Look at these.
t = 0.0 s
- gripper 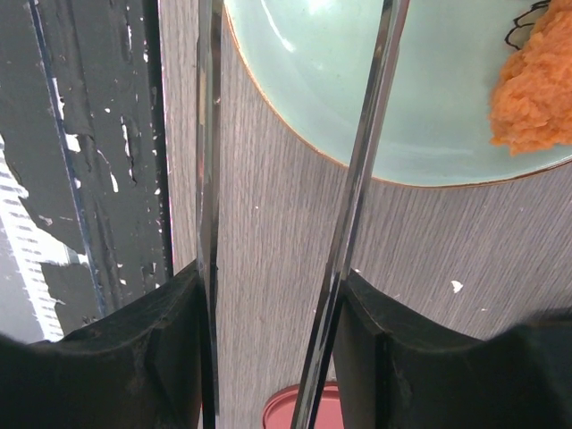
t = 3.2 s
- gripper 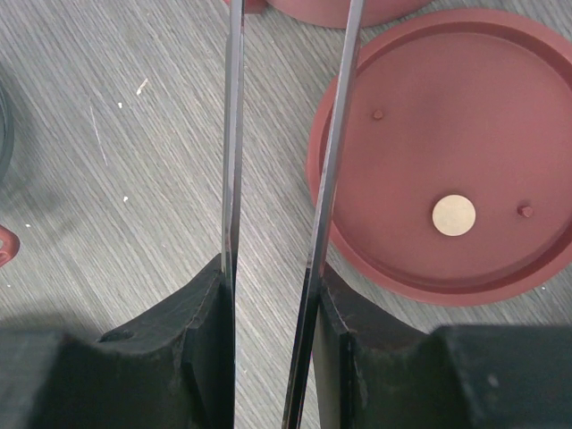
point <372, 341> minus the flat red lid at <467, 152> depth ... -13.2 centimetres
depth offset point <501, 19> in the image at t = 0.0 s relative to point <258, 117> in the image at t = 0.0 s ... -4.2 centimetres
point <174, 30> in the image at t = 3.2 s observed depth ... 21.8 centimetres
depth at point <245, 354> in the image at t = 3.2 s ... 23.5 centimetres
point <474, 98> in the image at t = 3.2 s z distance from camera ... 19.6 centimetres
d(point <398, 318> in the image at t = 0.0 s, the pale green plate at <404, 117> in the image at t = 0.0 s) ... 12.4 centimetres
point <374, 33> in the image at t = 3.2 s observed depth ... 20.3 centimetres
